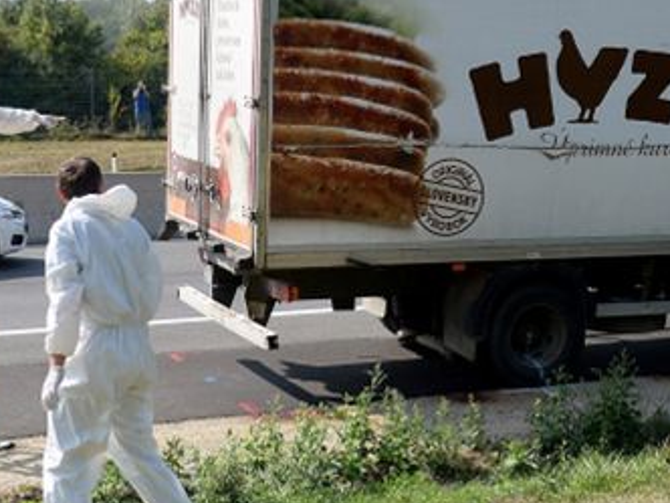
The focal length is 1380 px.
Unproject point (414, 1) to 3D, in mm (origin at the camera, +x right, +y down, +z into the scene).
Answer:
(585, -1844, 10087)

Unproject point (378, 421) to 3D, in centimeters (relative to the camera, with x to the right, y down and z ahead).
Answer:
(30, 117, 953)

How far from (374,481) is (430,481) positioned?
0.32m

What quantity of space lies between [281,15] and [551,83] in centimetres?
228

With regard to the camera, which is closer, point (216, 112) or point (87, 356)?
point (87, 356)

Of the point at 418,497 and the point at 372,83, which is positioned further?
the point at 372,83

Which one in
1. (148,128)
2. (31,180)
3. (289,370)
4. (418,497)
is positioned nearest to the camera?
(418,497)

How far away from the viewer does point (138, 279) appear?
20.2ft

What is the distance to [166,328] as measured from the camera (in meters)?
13.3

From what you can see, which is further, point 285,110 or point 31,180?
point 31,180

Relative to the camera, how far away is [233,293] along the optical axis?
36.1ft

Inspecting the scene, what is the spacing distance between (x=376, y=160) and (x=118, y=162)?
20514 millimetres

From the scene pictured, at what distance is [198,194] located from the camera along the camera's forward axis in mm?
10989

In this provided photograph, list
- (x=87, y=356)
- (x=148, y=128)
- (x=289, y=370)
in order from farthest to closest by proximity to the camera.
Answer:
(x=148, y=128)
(x=289, y=370)
(x=87, y=356)

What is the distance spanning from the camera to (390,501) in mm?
7250

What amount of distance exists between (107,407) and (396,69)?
4.62 metres

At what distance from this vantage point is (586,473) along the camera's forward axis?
24.7 feet

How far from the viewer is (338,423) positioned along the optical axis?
896cm

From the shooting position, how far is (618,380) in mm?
8564

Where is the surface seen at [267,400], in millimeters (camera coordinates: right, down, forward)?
(-508, 1130, 10556)

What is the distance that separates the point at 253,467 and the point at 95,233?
2032 millimetres

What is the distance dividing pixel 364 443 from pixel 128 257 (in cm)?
234

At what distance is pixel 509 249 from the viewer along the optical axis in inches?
417
